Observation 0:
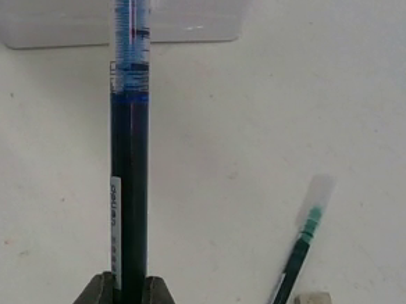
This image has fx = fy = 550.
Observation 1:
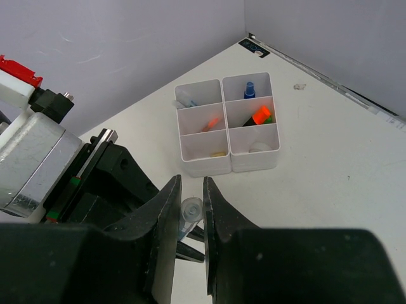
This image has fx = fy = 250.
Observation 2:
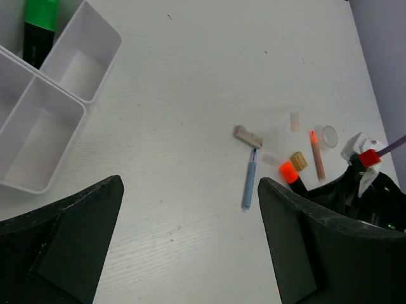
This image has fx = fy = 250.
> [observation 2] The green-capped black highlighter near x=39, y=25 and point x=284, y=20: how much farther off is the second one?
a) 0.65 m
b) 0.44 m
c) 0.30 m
c)
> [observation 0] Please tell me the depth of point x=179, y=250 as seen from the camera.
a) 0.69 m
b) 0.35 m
b)
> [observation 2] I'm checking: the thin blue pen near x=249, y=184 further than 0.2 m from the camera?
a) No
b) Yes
b)
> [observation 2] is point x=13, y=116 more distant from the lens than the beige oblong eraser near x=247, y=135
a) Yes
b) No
b)
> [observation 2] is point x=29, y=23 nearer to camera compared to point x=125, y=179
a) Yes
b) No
a)
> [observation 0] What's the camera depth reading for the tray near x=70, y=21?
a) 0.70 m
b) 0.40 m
b)
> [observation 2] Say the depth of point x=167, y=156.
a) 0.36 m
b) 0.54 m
a)
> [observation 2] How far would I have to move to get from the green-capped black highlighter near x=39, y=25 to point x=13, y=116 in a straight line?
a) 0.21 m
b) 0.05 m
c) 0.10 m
c)
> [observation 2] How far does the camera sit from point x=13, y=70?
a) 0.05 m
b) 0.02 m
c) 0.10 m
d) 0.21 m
d)
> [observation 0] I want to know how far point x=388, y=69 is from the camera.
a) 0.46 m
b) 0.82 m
a)
